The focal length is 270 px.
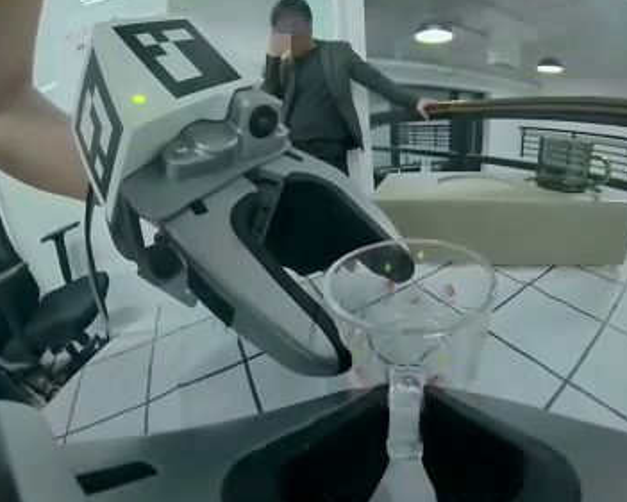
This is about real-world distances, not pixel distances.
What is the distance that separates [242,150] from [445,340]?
0.136m

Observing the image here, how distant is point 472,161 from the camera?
3.192 ft

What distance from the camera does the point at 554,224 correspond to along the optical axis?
0.158m

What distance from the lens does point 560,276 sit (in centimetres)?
16.3

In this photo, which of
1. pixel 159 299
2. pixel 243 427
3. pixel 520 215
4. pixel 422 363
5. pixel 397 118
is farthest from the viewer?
pixel 397 118

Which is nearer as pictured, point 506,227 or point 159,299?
point 506,227

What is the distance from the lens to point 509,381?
10.6 cm

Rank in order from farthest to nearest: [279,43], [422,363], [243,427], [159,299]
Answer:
1. [279,43]
2. [159,299]
3. [422,363]
4. [243,427]

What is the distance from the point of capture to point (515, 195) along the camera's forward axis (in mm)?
173

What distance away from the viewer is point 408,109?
1223 millimetres

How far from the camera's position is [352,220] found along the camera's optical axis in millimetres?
167

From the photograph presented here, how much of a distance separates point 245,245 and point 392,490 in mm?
117

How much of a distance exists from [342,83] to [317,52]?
0.640 feet

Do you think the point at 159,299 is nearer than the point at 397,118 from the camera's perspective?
Yes

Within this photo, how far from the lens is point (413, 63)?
3797 millimetres

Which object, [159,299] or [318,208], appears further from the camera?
[159,299]

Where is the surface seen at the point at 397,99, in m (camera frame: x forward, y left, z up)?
(1.213, -0.374, 0.768)

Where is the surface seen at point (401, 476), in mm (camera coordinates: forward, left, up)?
(88, -29, -94)

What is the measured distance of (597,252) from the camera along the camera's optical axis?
0.484 feet

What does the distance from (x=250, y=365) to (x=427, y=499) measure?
0.408 feet

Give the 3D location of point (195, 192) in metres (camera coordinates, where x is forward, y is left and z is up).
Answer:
(0.123, 0.053, 0.026)

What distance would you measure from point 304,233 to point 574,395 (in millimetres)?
187

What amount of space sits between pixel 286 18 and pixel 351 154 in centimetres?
77.1
